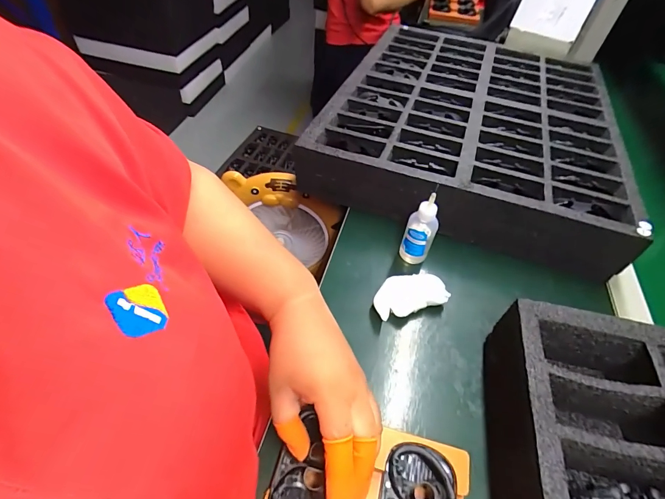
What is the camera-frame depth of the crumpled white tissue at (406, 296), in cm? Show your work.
Edges: (373, 305), (443, 281)
Physical size parallel to the image plane ≈ 8.5 cm
Apparent size = √((443 - 373)² + (305 - 281)²) = 74 px
Focal length ≈ 360 px
Depth = focal length × physical size / apparent size = 360 × 8.5 / 74 = 41.4 cm
